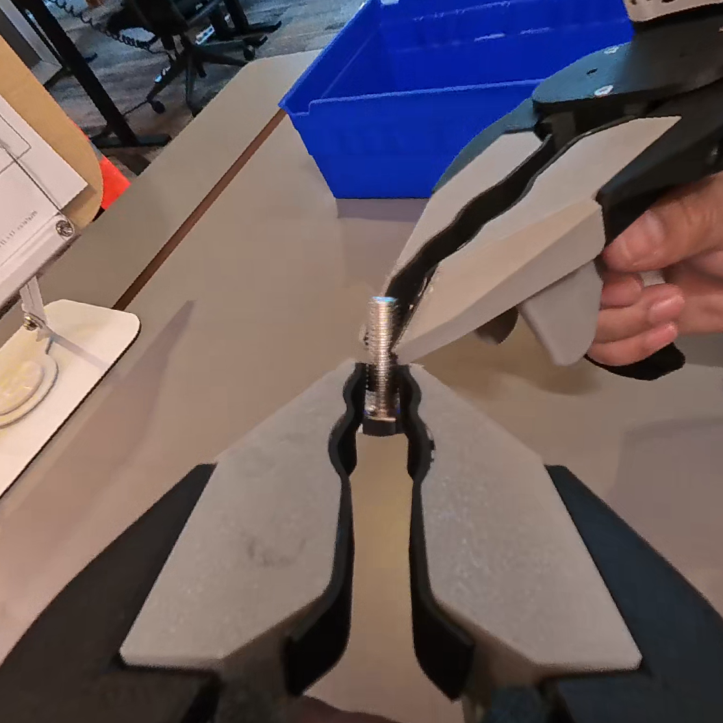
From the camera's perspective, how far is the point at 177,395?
44.2 cm

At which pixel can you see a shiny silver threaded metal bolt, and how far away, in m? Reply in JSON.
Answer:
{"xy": [380, 339], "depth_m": 0.145}

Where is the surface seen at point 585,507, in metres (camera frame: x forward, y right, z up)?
(0.083, 0.037, -0.025)

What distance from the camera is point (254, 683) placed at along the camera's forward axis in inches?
2.41

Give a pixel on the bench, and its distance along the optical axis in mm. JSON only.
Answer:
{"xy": [638, 467], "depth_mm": 282}

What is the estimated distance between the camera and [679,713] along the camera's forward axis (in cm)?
5.3

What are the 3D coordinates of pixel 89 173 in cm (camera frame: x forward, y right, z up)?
(45.4, -21.9, 14.5)

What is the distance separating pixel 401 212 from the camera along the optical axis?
1.683 feet

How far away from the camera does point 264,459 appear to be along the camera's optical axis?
0.096 m

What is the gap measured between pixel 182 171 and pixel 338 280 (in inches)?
14.38

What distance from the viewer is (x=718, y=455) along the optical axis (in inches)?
10.75

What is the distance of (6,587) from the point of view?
367 mm

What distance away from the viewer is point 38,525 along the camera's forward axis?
39.7cm

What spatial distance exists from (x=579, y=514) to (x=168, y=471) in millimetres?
363
